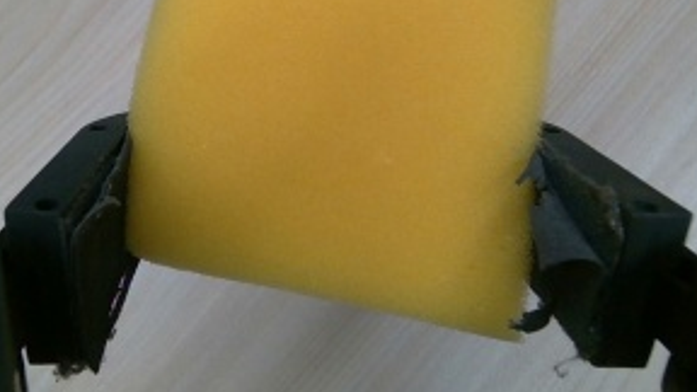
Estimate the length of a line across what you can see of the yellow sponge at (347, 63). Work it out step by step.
Actual size: about 6.6 cm
Edges: (146, 41), (540, 85)
Size in the image = sqrt((540 - 146)^2 + (85 - 41)^2) = 396 px
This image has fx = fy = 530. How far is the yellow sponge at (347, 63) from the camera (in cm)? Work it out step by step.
Depth = focal length * actual size / size in the image = 530 * 6.6 / 396 = 8.8 cm
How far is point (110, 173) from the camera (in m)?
0.083
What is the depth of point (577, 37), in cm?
22.7
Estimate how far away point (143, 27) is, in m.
0.260
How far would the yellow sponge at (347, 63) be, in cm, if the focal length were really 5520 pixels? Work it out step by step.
Depth = focal length * actual size / size in the image = 5520 * 6.6 / 396 = 92.0 cm
